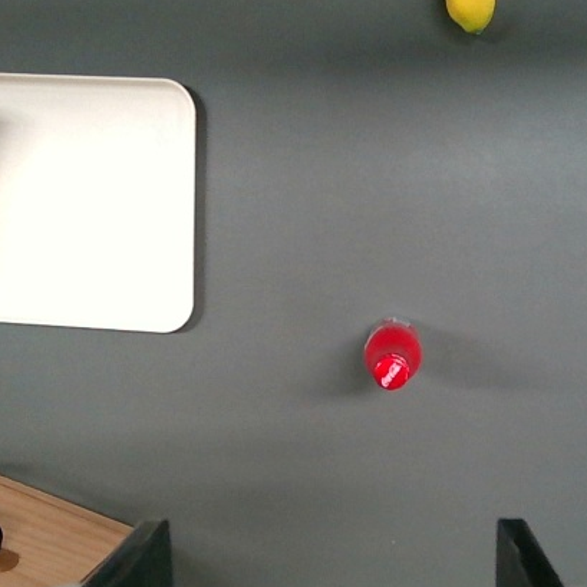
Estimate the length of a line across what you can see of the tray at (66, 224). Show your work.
Physical span: about 26.5 cm
Edge pixels: (39, 323), (49, 76)
Span in pixels = sqrt((49 - 39)^2 + (323 - 76)^2) = 247 px
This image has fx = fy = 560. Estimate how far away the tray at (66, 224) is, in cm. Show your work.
Distance from the camera = focal length * physical span / span in pixels = 560 * 26.5 / 247 = 60.1 cm
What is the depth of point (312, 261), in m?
0.590
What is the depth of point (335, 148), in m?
0.578
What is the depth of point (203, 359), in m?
0.608
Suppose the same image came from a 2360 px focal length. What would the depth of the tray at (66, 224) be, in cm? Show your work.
Distance from the camera = focal length * physical span / span in pixels = 2360 * 26.5 / 247 = 253.2 cm
